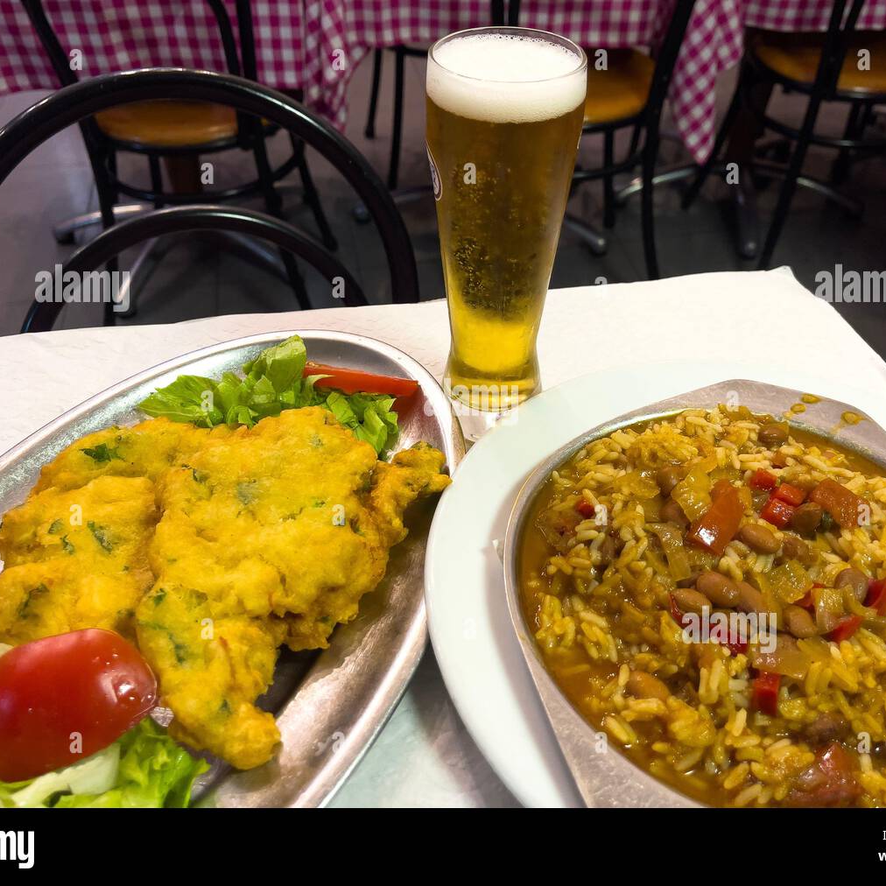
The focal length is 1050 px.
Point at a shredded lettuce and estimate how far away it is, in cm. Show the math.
Position in the image: (273, 397)
Endpoints: (148, 397), (391, 408)
Apparent size = √((391 - 148)² + (408 - 397)²) = 243 px
Actual size ≈ 11.0 cm
Distance = focal length × actual size / apparent size = 1050 × 11.0 / 243 = 47.5 cm
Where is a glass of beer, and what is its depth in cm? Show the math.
Position in the image: (498, 201)
Endpoints: (485, 431), (509, 27)
Apparent size = √((509 - 485)² + (431 - 27)²) = 405 px
Actual size ≈ 17.8 cm
Distance = focal length × actual size / apparent size = 1050 × 17.8 / 405 = 46.1 cm
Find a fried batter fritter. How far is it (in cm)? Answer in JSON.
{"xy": [210, 553], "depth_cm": 37.0}
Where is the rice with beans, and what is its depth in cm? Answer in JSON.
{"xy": [838, 650], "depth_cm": 36.2}
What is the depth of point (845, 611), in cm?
37.5
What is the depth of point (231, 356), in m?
0.499
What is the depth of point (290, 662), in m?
0.386
